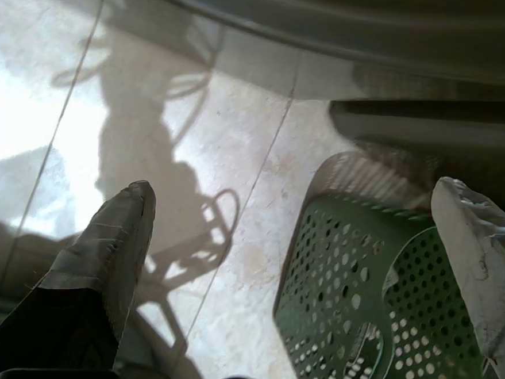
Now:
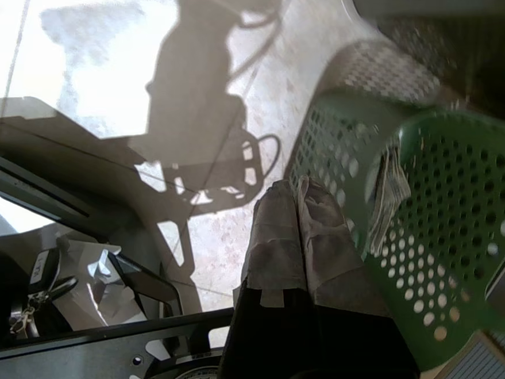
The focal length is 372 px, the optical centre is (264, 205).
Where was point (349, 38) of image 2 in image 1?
[331, 151]
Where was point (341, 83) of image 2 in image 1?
[326, 188]
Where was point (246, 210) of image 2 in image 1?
[248, 308]
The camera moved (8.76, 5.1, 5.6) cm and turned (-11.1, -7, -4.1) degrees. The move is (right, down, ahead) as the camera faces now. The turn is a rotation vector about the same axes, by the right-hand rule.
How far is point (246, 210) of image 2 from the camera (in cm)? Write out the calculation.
In image 1: (248, 308)
Lens distortion: small
With the camera's turn undone = (248, 308) rotated by (11.1, 7, 4.1) degrees = (289, 234)
Shift in x = 289 - 246 = 43 px
Pixels from centre = 289 - 264 = 25 px
Depth = (focal length · move right - pixels from centre · move ahead) / shift = (372 · 8.76 - 25 · 5.6) / 43 = (3258.72 - 140) / 43 = 3118.72 / 43 = 72.5 cm
